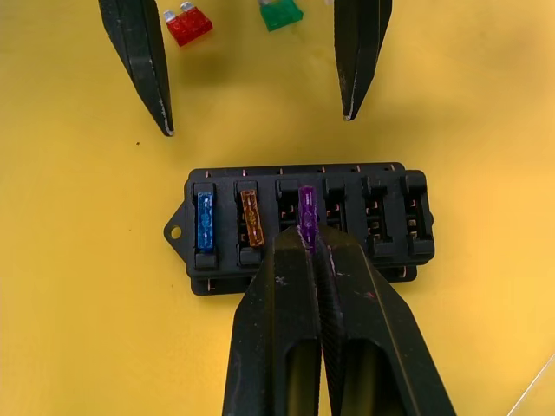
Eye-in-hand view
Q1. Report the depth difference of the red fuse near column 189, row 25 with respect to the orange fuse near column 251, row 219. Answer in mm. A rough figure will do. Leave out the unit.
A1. 39

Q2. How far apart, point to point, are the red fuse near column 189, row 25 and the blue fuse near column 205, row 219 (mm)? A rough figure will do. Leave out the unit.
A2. 98

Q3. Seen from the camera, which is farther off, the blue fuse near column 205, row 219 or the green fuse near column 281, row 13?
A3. green fuse

